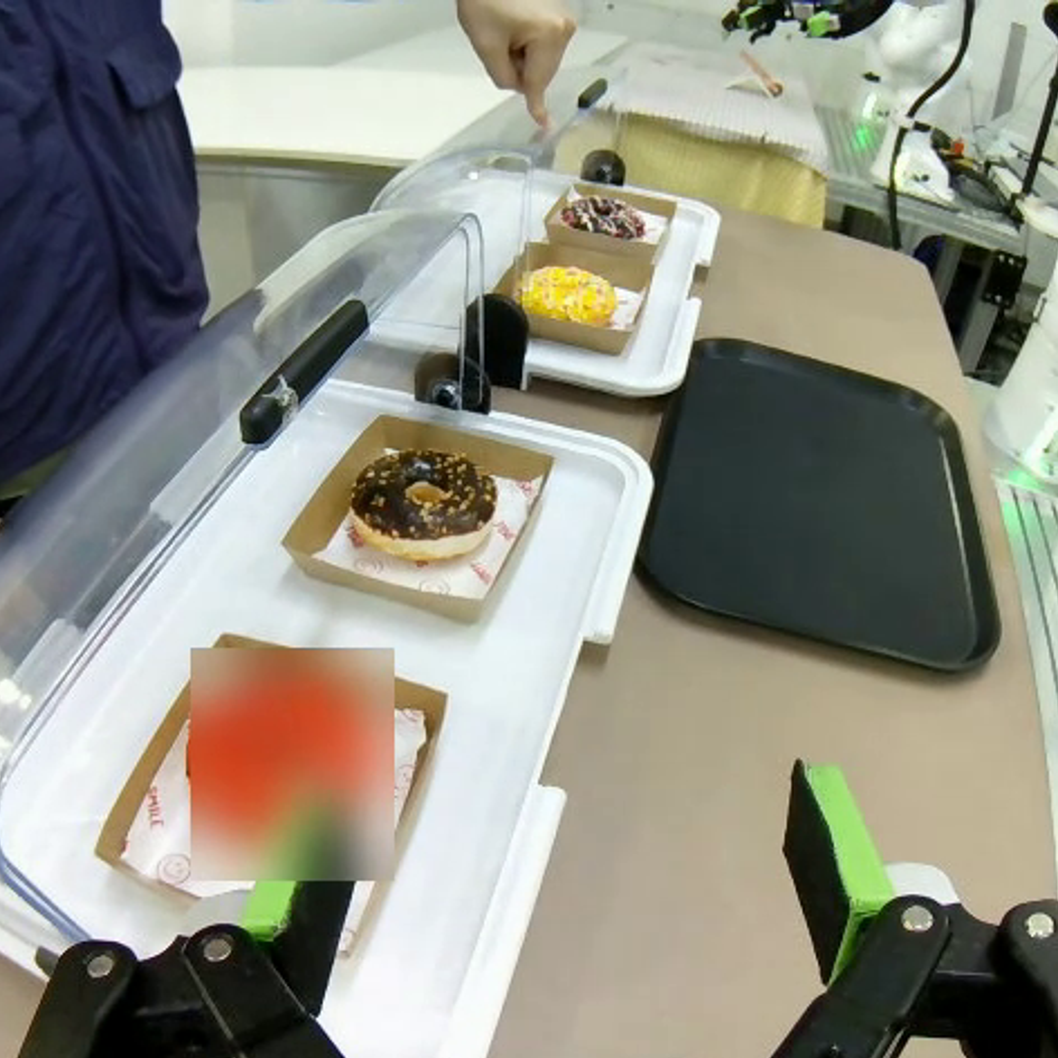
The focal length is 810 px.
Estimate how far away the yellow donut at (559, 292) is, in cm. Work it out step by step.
Physical size ≈ 8.5 cm
Edges: (521, 286), (614, 301)
Apparent size = √((614 - 521)² + (301 - 286)²) = 94 px
Distance from the camera = focal length × physical size / apparent size = 810 × 8.5 / 94 = 73.2 cm
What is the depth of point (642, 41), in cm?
202.2
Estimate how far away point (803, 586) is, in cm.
51.9
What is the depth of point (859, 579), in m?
0.525
